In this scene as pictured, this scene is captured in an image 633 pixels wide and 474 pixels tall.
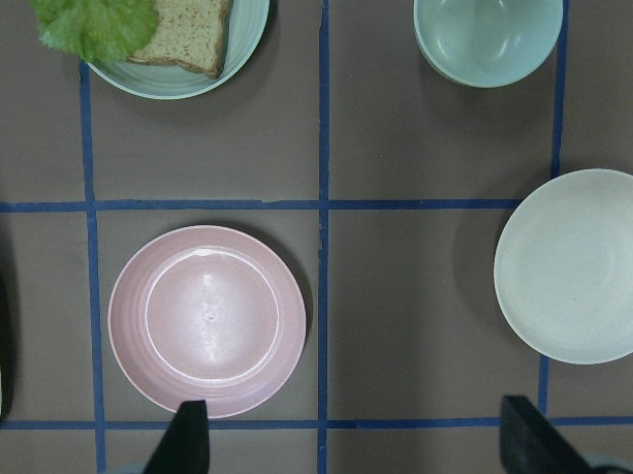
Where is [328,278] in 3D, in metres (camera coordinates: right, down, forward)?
(0.013, 0.044, 0.519)

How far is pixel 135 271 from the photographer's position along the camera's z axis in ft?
1.659

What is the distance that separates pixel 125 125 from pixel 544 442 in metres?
0.483

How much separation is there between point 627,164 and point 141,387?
563 millimetres

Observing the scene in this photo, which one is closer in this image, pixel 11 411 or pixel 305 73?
pixel 305 73

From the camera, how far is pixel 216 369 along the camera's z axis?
52.8 cm

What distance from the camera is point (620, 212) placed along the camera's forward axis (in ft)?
1.627

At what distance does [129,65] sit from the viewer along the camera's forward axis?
48.0 cm

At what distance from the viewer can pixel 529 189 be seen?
0.505 meters

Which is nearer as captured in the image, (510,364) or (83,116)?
(83,116)

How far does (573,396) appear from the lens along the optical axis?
1.754 ft

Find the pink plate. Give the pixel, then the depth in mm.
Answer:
[207,319], 522 mm

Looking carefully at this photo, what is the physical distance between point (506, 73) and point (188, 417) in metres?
0.445

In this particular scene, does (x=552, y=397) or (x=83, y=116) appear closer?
(x=83, y=116)

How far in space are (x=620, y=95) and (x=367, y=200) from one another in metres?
0.280

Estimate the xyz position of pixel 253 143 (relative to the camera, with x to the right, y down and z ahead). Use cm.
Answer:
(-6.5, -9.7, 49.7)

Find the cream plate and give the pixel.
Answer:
[574,267]

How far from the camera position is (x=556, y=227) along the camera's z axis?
0.499 meters

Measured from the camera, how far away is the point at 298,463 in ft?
1.790
